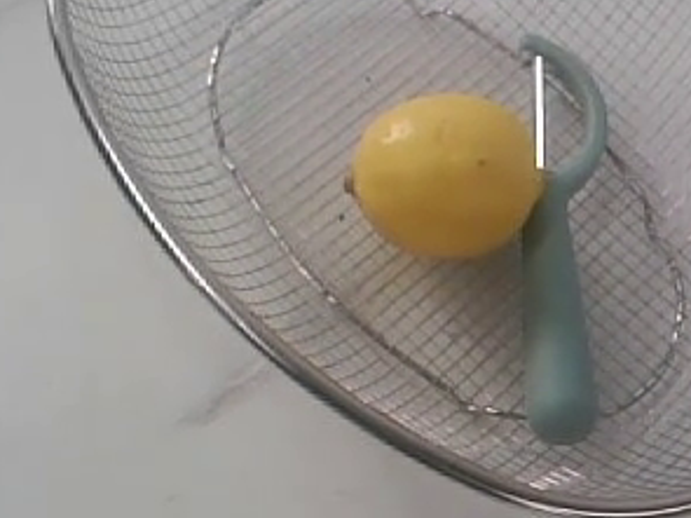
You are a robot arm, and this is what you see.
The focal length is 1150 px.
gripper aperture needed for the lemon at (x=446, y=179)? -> ~2.6 in
